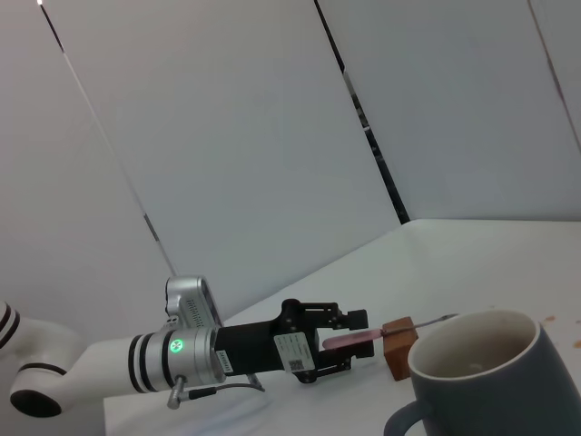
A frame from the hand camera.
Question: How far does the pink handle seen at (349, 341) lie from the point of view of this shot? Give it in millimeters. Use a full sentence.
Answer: The estimated depth of the pink handle seen at (349, 341) from the camera is 530 mm.

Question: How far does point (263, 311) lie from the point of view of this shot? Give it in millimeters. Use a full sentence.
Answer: The estimated depth of point (263, 311) from the camera is 849 mm.

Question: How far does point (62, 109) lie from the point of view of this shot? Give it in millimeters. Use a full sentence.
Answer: The estimated depth of point (62, 109) from the camera is 786 mm.

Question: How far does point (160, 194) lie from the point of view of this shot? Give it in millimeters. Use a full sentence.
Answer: The estimated depth of point (160, 194) from the camera is 840 mm.

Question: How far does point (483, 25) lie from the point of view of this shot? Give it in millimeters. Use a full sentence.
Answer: The estimated depth of point (483, 25) from the camera is 667 mm.

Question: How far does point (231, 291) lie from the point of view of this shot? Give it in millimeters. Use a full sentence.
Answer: The estimated depth of point (231, 291) from the camera is 892 mm.

